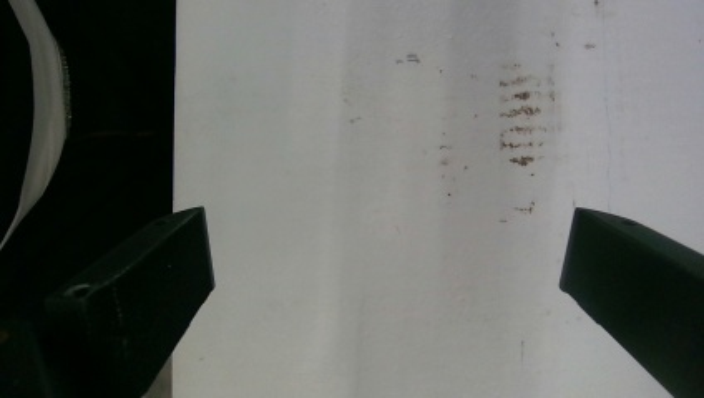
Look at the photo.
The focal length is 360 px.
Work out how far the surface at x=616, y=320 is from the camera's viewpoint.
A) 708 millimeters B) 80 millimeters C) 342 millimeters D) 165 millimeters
B) 80 millimeters
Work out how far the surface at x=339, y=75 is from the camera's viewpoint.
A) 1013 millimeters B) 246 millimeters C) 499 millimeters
B) 246 millimeters
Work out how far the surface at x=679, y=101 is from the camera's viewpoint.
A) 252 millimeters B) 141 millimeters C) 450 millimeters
A) 252 millimeters
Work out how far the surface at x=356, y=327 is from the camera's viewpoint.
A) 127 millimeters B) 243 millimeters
B) 243 millimeters
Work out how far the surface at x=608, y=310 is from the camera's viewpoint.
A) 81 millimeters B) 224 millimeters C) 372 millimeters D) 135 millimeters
A) 81 millimeters
